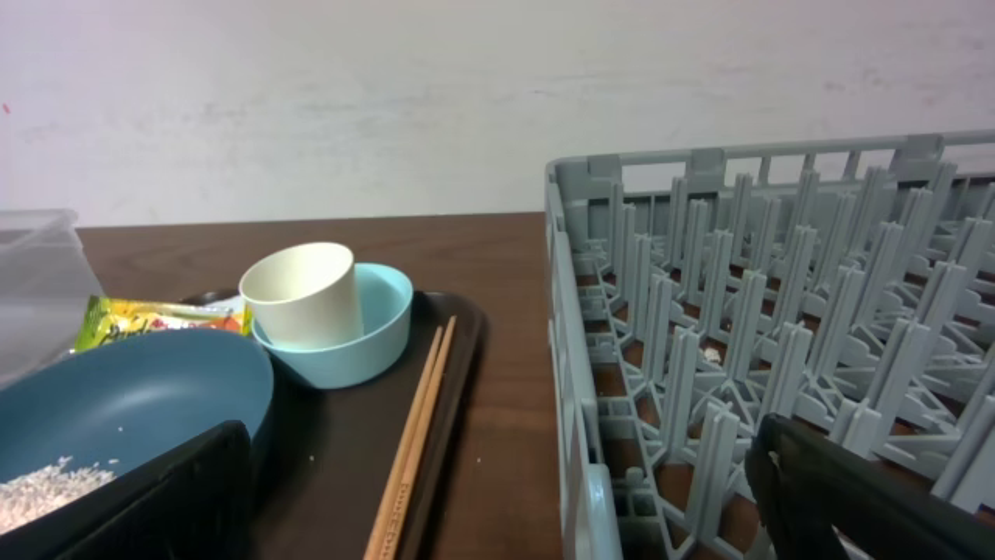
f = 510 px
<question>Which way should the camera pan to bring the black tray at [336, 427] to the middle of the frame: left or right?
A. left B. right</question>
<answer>A.</answer>
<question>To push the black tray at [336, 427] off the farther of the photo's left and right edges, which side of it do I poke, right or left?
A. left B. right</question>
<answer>A.</answer>
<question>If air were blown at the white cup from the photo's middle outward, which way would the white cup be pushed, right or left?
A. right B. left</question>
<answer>B.</answer>
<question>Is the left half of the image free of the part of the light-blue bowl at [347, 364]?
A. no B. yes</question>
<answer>A.</answer>
